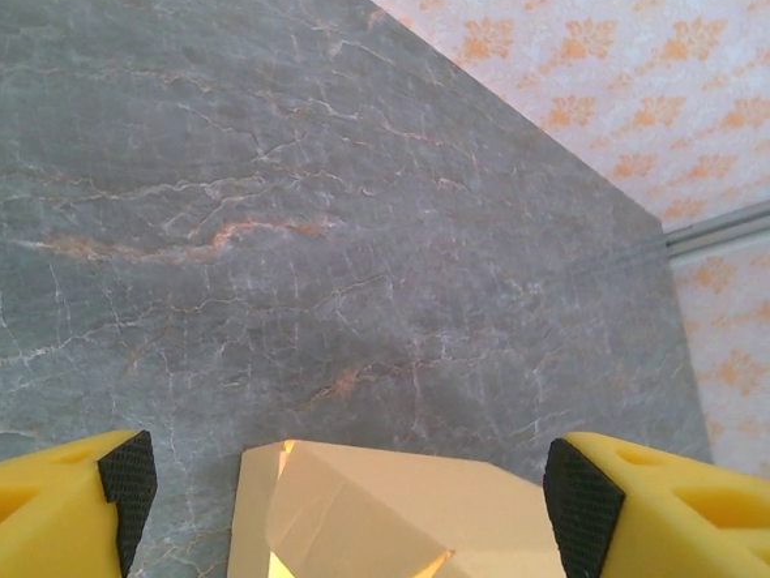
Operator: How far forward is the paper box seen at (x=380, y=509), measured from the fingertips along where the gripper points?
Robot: 5.3 centimeters
